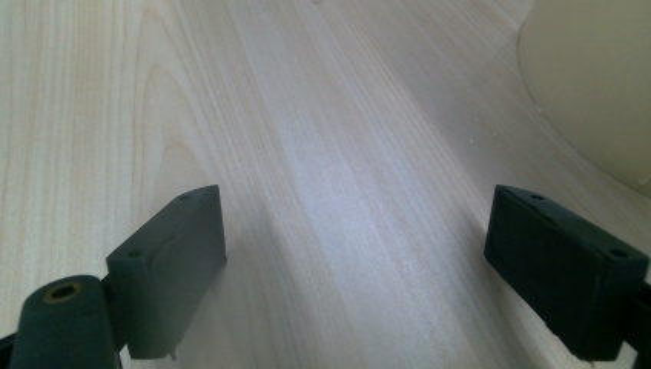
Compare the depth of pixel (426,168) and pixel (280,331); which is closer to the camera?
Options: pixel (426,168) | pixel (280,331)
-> pixel (280,331)
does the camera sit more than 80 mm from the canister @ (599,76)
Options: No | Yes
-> Yes
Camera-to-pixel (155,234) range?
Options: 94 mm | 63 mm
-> 63 mm
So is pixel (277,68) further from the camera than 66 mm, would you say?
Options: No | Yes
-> Yes
